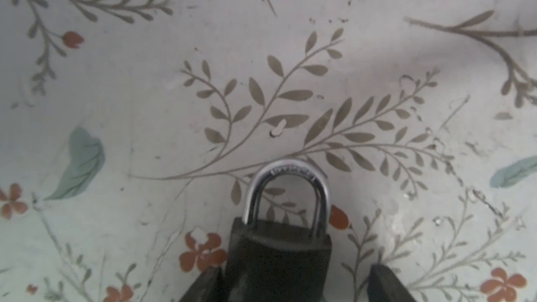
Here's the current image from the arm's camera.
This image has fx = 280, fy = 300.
Aiming the tool tip at the padlock shackle near (293, 168) without moving forward requires 0mm left and 35mm up.
I need to move sideways to line up with the dark padlock near (276, 290), and the move is 5mm left.
